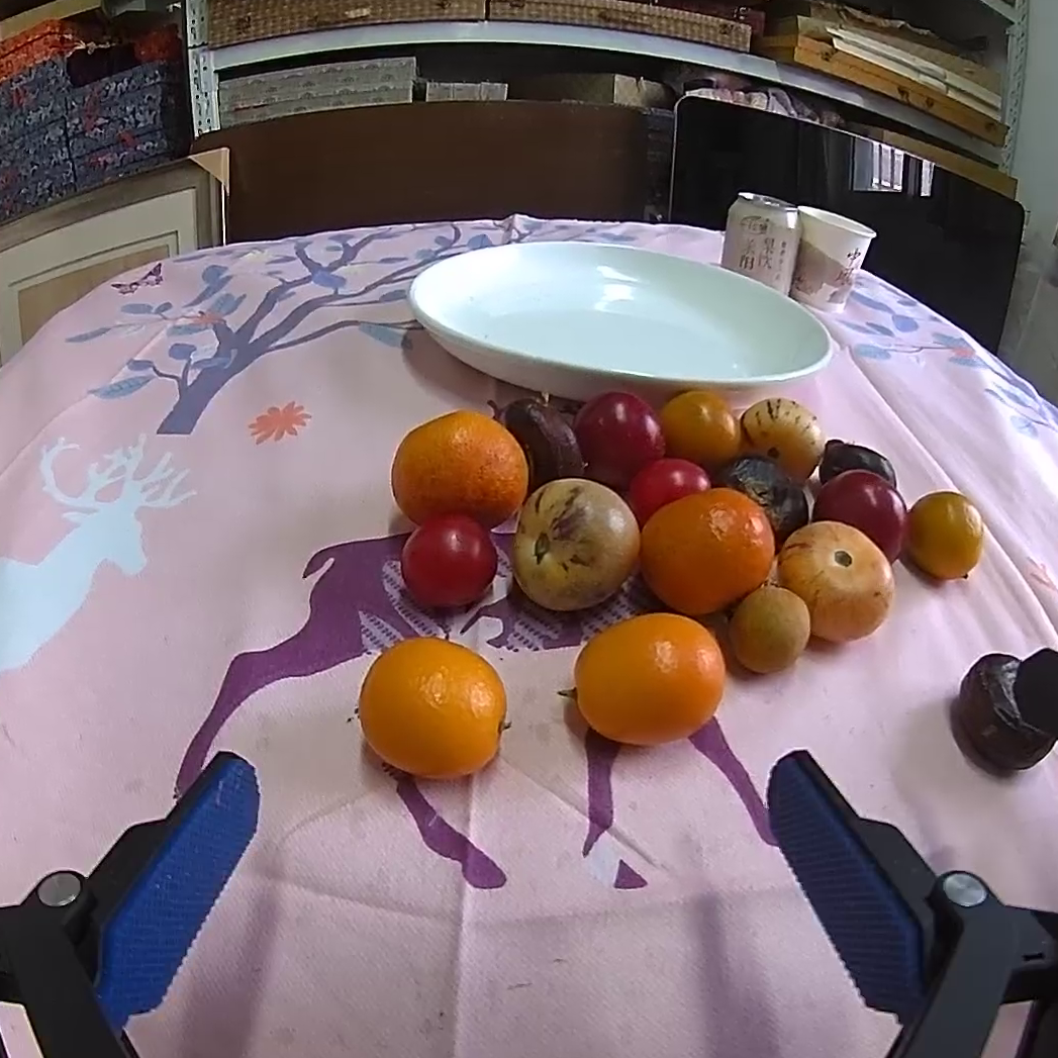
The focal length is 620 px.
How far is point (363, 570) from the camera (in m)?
0.215
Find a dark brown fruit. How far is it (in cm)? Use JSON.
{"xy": [988, 730], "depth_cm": 15.1}
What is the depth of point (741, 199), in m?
0.423
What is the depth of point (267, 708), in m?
0.172
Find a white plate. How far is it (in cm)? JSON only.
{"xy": [557, 318], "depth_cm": 37.8}
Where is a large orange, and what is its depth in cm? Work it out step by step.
Pixel: (708, 547)
Opposite edges: (681, 498), (733, 602)
Size in the image = sqrt((733 - 681)^2 + (602 - 498)^2) = 116 px
Real size ≈ 3.6 cm
Depth = focal length * real size / size in the image = 620 * 3.6 / 116 = 19.2 cm
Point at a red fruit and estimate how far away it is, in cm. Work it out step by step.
Pixel: (450, 556)
Opposite edges: (401, 566), (498, 556)
Size in the image = sqrt((498 - 401)^2 + (566 - 556)^2) = 98 px
Real size ≈ 3.0 cm
Depth = focal length * real size / size in the image = 620 * 3.0 / 98 = 19.0 cm
